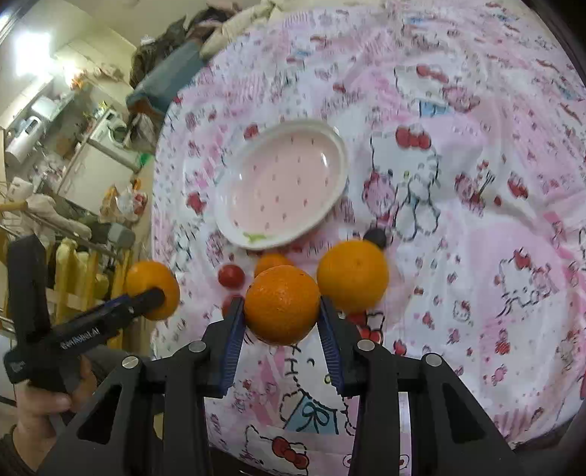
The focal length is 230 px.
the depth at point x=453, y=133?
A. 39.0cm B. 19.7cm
B.
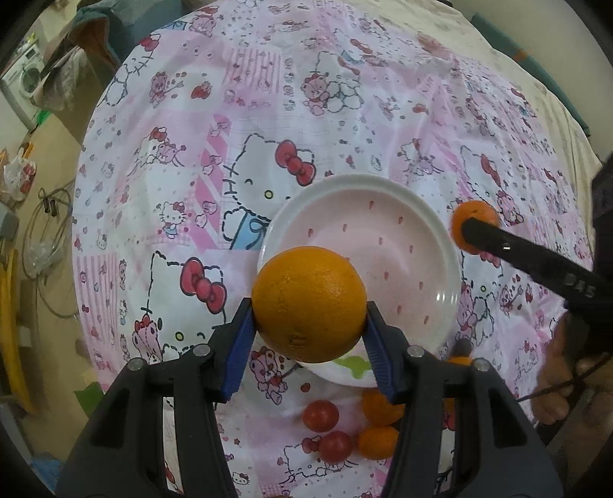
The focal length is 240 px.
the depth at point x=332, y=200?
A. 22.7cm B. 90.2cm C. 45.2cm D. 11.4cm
A.
